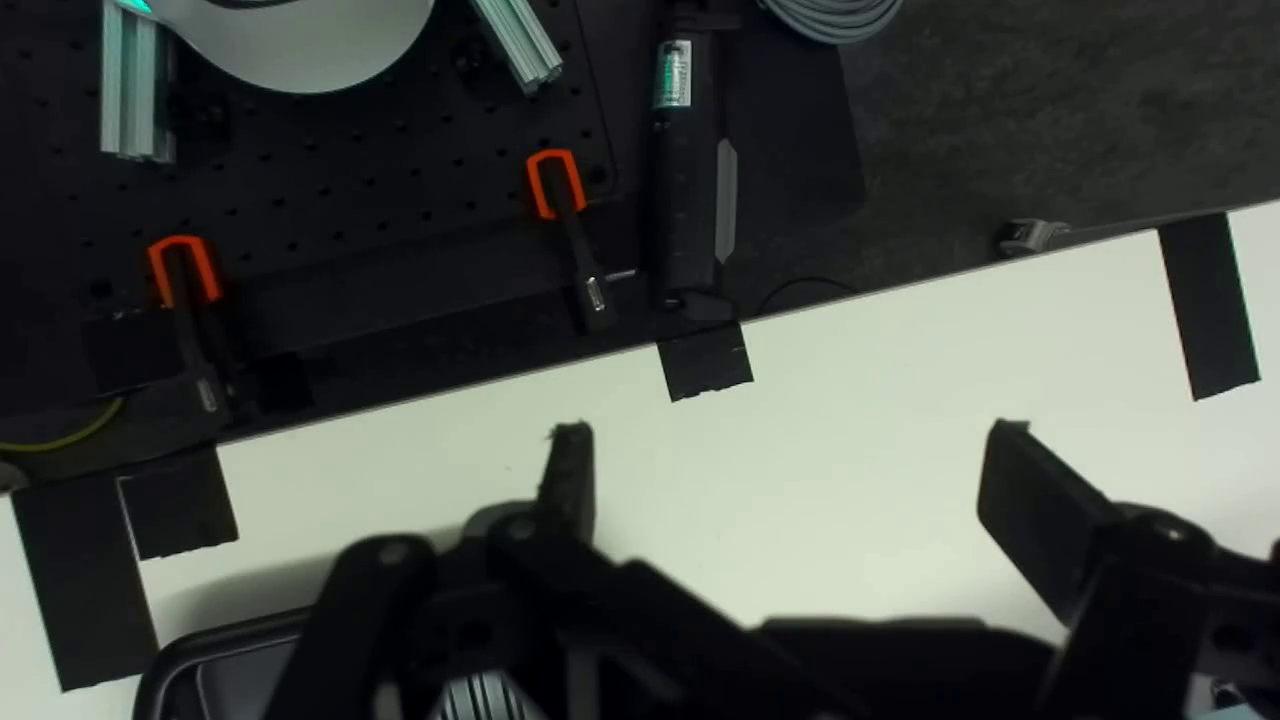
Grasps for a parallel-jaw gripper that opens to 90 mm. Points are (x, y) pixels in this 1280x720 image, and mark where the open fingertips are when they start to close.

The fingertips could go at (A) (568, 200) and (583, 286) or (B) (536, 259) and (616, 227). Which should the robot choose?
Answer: B

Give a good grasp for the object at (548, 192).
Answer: [[546, 249], [602, 230]]

